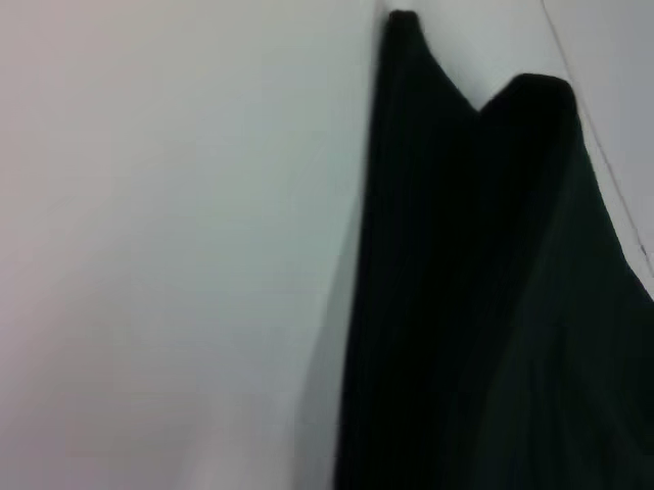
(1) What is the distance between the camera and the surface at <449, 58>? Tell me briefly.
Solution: I'd estimate 295mm.
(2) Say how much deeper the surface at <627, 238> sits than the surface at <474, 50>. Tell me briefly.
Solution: Approximately 247mm.
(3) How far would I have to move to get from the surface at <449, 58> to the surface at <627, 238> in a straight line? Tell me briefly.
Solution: I'd say 354mm.
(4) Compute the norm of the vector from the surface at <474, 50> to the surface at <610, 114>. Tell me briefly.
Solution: approx 297mm
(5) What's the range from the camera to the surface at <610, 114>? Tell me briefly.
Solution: Estimated at 555mm.
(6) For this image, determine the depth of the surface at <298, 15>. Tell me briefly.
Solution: I'd estimate 228mm.
